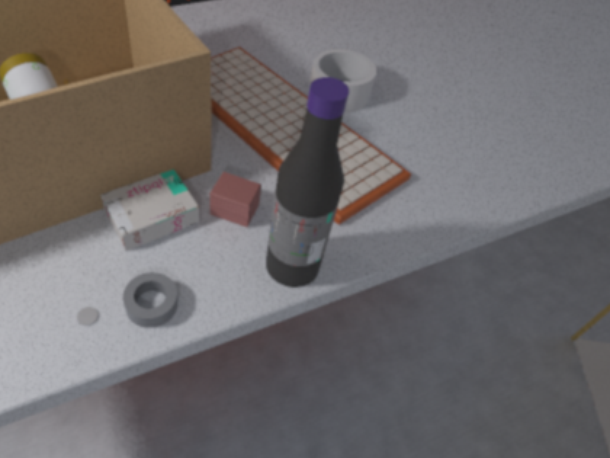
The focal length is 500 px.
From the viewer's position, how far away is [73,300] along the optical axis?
487 mm

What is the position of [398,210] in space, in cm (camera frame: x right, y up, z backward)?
(11.2, 2.4, -63.1)

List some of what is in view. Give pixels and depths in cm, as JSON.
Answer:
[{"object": "block", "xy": [234, 199], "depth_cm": 55.2}, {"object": "bottle", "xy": [308, 189], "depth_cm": 42.6}, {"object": "keyboard", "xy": [278, 127], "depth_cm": 67.9}]

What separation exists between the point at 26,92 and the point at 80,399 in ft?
2.936

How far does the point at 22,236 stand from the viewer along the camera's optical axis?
0.524m

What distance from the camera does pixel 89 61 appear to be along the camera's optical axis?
2.269 ft

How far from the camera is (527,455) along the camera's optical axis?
1278 millimetres

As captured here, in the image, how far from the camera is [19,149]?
447mm

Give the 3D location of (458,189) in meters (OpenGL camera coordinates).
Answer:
(0.193, 0.051, -0.668)

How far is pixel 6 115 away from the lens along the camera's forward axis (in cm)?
41.6

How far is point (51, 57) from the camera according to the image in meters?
0.654

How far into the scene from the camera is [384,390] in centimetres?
132.1
